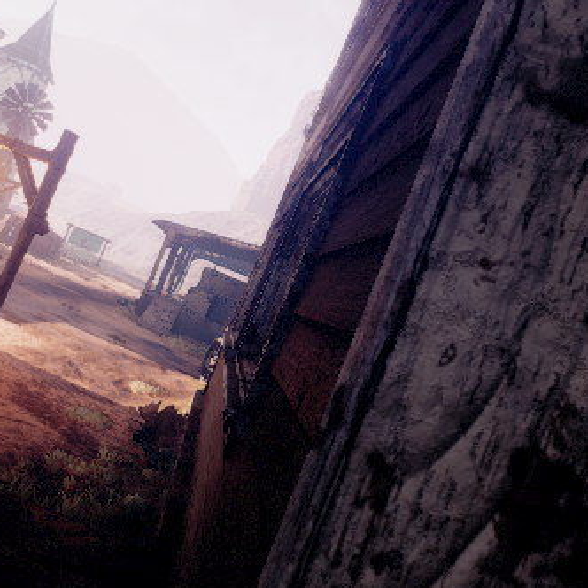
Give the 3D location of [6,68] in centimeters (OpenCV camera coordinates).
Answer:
(-2433, -1909, 4413)

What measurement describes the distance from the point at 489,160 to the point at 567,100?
0.31 feet

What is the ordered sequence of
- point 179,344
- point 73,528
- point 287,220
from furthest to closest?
point 179,344 → point 287,220 → point 73,528

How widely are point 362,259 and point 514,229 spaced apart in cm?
80

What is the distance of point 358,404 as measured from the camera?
21.6 inches

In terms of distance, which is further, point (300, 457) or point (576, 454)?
point (300, 457)

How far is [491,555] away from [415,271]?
266mm

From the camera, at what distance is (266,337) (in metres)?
3.10

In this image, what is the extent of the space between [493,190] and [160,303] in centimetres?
2036

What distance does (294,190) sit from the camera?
5.05m

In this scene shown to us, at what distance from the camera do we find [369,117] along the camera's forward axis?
2.10 m

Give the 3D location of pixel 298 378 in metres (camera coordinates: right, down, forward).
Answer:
(0.00, 0.21, 1.48)

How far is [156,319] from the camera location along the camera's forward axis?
63.0ft

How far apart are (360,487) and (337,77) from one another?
5.59 metres

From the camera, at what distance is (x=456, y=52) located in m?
1.21

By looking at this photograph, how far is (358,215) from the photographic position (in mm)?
1578

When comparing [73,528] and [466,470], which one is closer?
[466,470]

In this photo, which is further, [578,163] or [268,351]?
[268,351]

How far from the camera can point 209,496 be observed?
2.30 m

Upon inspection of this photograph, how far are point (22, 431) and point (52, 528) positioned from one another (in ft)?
13.1

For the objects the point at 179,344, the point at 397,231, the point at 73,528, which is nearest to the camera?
the point at 397,231

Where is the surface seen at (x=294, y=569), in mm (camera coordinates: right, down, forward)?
(-3, 251, 545)

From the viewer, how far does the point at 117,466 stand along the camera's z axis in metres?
6.00
